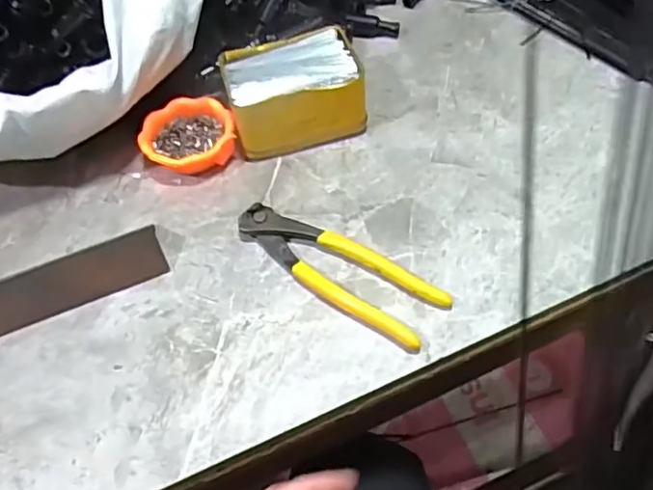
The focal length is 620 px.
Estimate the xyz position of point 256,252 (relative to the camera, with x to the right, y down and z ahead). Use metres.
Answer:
(-0.053, 0.005, 0.470)

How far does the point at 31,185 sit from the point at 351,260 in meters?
0.30

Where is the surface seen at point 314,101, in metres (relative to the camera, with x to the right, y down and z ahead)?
(-0.009, -0.117, 0.510)

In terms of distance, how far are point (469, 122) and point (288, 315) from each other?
0.24 meters

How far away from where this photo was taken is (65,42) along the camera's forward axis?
1.638ft

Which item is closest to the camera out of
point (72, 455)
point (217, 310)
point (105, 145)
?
point (72, 455)

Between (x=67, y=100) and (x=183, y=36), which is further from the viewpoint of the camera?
(x=183, y=36)

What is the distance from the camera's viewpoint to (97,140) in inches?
21.43

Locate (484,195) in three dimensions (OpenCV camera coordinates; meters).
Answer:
(0.124, -0.039, 0.490)

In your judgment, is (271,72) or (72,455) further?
(271,72)

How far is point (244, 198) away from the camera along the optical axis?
0.50 meters

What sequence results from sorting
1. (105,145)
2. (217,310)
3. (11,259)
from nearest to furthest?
(217,310) → (11,259) → (105,145)

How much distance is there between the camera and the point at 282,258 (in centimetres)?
45.4

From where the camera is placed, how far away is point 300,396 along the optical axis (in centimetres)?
39.6

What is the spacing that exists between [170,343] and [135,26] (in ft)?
0.81

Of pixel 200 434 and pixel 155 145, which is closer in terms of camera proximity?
pixel 200 434

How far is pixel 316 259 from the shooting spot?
459 millimetres

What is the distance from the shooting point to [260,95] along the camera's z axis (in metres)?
0.50

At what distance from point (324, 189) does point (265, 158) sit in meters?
0.07

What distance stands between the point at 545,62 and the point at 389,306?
305 mm

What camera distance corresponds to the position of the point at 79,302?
17.88 inches

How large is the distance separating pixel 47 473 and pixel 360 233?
26.2 centimetres

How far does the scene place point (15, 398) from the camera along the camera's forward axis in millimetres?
413
